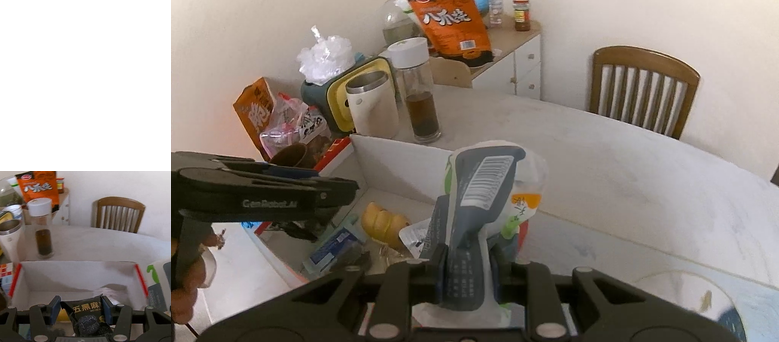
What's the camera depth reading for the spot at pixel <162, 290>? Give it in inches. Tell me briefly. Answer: It's about 6.5 in away.
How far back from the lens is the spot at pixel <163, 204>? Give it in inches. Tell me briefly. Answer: 43.0 in or so.
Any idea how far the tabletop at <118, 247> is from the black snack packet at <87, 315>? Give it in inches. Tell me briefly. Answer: roughly 17.7 in
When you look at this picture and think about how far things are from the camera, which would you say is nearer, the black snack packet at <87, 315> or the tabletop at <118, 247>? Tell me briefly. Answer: The black snack packet, it seems.
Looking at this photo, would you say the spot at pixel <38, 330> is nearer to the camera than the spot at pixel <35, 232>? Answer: Yes.
